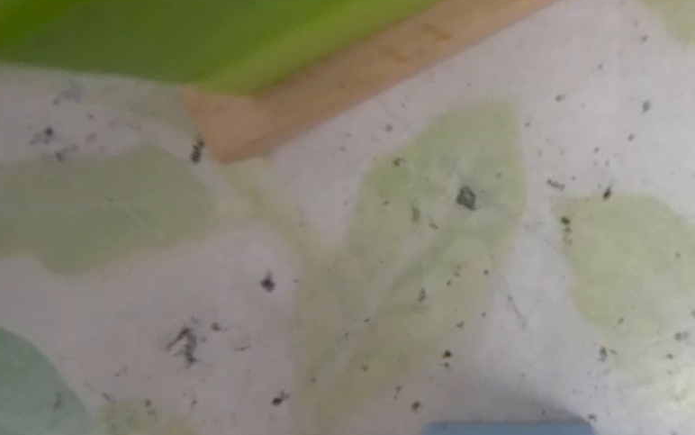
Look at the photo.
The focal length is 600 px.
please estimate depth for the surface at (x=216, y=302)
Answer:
Depth: 0.110 m.
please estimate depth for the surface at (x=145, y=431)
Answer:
Approximately 0.116 m.
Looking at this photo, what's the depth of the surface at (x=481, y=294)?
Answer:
Its depth is about 0.099 m.
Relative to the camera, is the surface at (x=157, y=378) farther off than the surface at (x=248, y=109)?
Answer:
Yes
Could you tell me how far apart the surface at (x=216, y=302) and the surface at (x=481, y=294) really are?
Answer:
I'd say 0.044 m.
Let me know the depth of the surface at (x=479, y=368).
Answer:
0.101 m, roughly.
